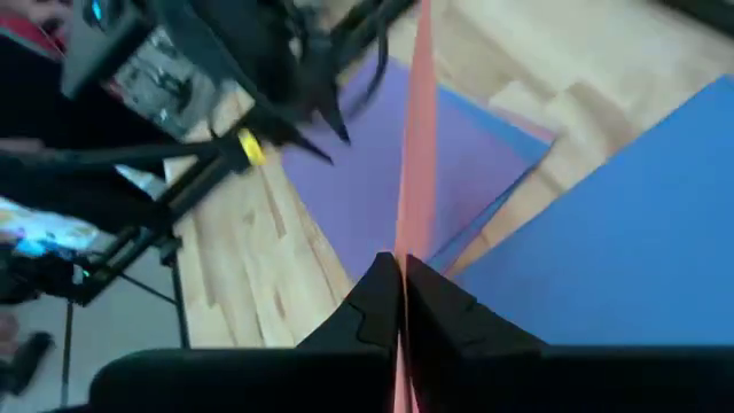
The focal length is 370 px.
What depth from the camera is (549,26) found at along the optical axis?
0.431 metres

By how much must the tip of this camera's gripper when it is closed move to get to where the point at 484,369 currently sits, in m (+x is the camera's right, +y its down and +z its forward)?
(0.005, 0.003, -0.060)

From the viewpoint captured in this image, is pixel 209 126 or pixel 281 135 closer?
pixel 281 135

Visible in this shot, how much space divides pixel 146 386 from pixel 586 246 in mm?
371

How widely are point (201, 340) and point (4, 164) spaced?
35.9cm

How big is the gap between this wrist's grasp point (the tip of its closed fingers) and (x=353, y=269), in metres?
0.353

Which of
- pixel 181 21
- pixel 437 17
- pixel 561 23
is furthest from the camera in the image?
pixel 437 17

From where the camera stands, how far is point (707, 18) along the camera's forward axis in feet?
1.118

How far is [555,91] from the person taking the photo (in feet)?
1.310

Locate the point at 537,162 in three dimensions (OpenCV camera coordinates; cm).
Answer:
(17.6, -4.7, 38.3)

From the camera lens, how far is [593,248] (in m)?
0.329

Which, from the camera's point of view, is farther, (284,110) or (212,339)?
(212,339)

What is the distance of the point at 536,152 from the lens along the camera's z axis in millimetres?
387

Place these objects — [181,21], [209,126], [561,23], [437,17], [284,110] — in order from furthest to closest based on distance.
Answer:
[209,126]
[437,17]
[561,23]
[284,110]
[181,21]

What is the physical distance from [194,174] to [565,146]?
601mm

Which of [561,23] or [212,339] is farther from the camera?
[212,339]

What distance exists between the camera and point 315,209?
0.524 metres

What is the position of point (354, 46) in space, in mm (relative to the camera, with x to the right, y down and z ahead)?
(-20, -261, 599)

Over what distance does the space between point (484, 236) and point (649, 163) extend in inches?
6.25

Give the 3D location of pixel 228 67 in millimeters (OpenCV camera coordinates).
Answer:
(-103, -105, 274)

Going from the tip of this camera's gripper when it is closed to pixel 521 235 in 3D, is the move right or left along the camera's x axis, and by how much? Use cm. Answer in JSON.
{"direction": "right", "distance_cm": 14.2}

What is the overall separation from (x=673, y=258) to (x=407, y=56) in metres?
0.400

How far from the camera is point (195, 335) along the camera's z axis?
563 millimetres

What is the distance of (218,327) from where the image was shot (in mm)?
542

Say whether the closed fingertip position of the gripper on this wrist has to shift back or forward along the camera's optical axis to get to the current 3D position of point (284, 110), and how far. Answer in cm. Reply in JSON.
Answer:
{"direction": "forward", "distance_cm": 21.6}

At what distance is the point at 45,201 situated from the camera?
54.3 cm

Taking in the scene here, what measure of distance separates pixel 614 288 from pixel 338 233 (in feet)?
0.998
